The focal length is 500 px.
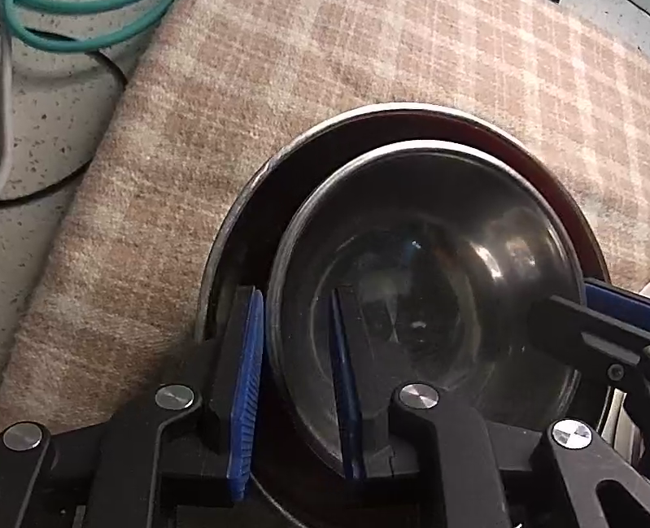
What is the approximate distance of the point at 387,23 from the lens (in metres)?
0.253

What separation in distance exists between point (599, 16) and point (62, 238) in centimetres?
48.0

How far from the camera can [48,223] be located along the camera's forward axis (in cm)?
20.7

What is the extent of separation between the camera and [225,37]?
217 millimetres

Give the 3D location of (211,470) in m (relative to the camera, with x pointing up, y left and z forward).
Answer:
(-0.033, 0.017, 0.072)

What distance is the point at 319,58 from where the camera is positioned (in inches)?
9.21

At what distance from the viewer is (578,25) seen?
0.312 metres

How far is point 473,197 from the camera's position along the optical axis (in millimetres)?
165

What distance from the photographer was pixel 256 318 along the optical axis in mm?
111

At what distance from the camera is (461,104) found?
0.253 metres

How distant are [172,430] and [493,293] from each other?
12.9cm

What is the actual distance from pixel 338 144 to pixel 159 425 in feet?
0.324

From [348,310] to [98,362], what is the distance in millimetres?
114

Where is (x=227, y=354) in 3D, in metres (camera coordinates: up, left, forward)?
(-0.018, 0.019, 0.097)

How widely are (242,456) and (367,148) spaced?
0.343 feet

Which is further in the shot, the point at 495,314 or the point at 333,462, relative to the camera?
the point at 495,314

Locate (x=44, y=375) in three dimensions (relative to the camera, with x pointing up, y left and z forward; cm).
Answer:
(-4.6, 10.4, 16.5)

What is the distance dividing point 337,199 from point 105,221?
0.098 m

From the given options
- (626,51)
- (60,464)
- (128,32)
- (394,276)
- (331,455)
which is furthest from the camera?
(626,51)

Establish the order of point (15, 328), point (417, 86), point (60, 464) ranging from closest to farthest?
point (60, 464), point (15, 328), point (417, 86)

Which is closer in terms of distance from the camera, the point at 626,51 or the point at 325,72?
the point at 325,72

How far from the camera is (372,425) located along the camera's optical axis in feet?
0.262

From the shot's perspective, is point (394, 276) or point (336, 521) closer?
point (336, 521)
